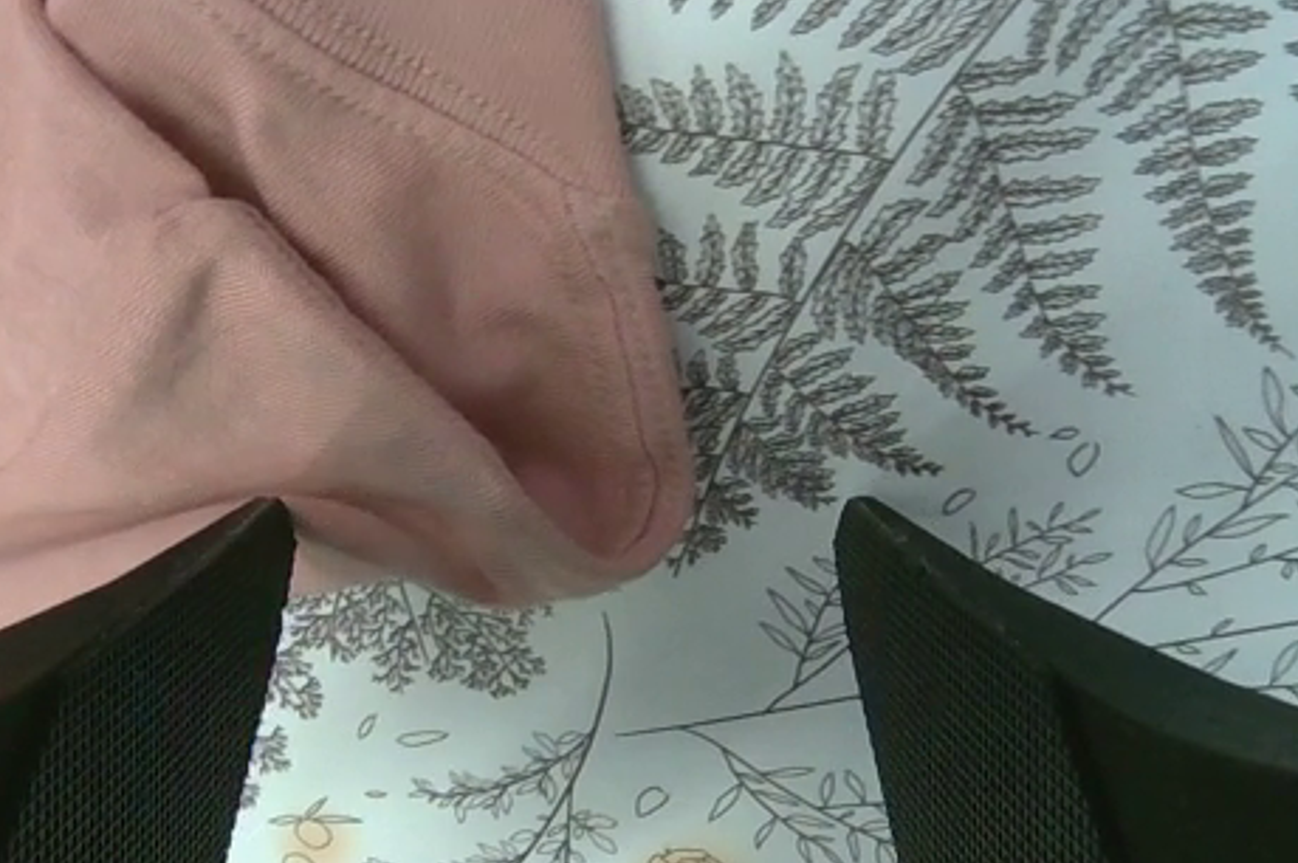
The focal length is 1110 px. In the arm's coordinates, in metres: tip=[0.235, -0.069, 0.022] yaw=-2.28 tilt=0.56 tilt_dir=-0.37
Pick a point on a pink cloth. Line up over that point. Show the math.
Pink cloth: pixel (148, 170)
Going straight down, the gripper lands at: (562, 518)
Gap right in the picture ~ -0.054 m
Gap up in the picture ~ 0.046 m
Picture right, in the arm's axes = (cos(yaw), sin(yaw)) = (cos(-2.28), sin(-2.28)) = (-0.651, -0.759)
Picture up, in the arm's axes = (-sin(yaw), cos(yaw)) = (0.759, -0.651)
Move = gap right * picture right + gap up * picture up = -0.054 * (-0.651, -0.759) + 0.046 * (0.759, -0.651) = (0.070, 0.011) m
Goal = tip + move = (0.235, -0.069) + (0.070, 0.011) = (0.305, -0.058) m
Length of the move = sqrt(0.070**2 + 0.011**2) = 0.071 m
Lined up to begin with (within 0.02 m)? 0.071 >= 0.02, so no
